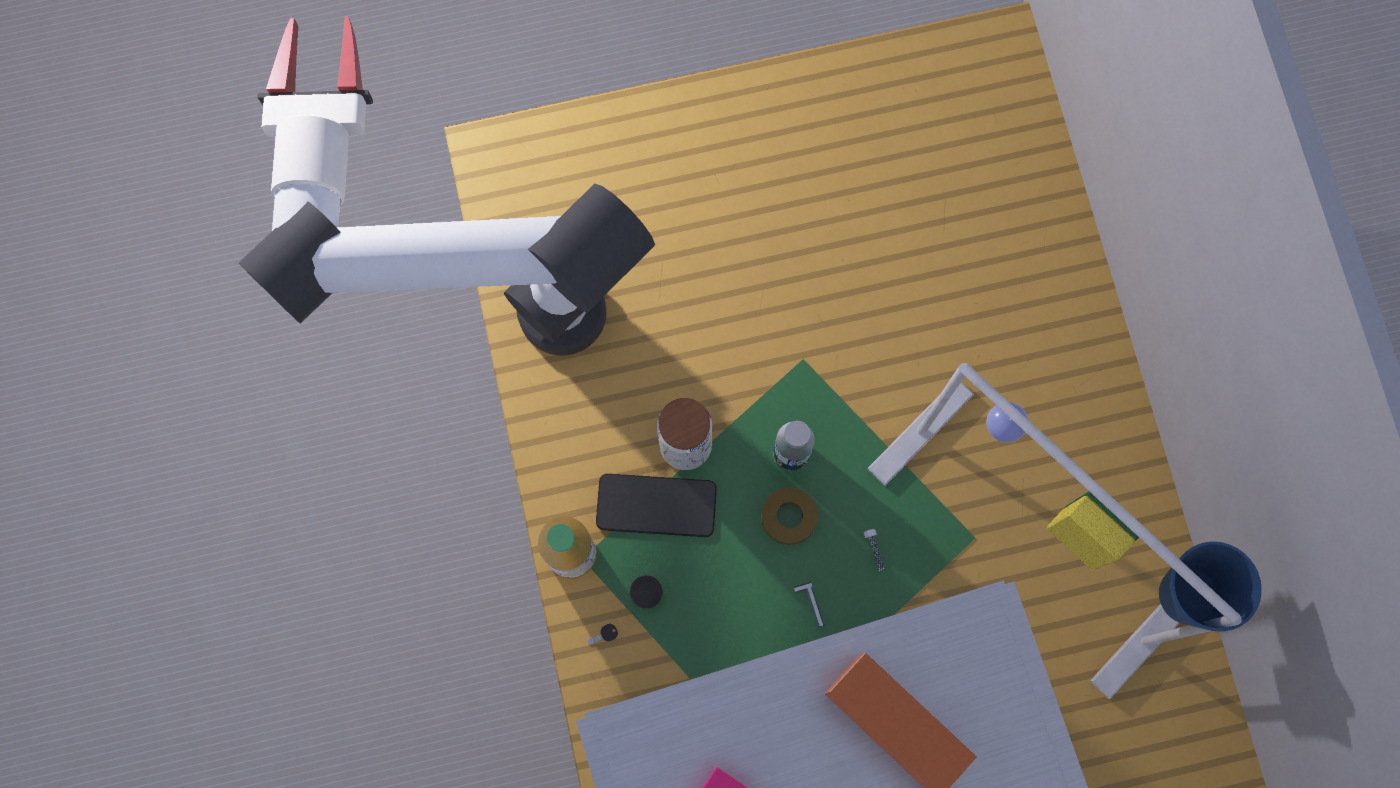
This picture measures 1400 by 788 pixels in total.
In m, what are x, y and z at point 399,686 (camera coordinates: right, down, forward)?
(-0.535, 0.521, 2.754)

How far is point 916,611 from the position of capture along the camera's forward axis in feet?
4.21

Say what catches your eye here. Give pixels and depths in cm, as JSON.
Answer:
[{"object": "ball", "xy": [646, 592], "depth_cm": 182.7}]

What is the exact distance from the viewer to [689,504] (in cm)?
188.2

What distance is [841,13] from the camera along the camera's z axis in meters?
3.04

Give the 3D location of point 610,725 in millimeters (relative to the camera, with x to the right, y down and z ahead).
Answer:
(-73, 271, 1264)

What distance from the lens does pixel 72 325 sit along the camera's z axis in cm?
290.5

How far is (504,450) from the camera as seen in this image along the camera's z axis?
284.9 centimetres

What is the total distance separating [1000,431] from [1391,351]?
398 mm

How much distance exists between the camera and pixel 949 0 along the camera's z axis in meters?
3.05

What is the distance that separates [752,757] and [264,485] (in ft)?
5.88

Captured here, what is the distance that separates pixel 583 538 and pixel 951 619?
0.59 meters

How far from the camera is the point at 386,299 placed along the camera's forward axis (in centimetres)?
291.4

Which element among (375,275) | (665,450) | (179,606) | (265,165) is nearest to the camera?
(375,275)

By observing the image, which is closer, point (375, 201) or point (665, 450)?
point (665, 450)

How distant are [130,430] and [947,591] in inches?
66.34

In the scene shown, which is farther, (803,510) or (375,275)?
(803,510)

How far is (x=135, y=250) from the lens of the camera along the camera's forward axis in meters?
2.94
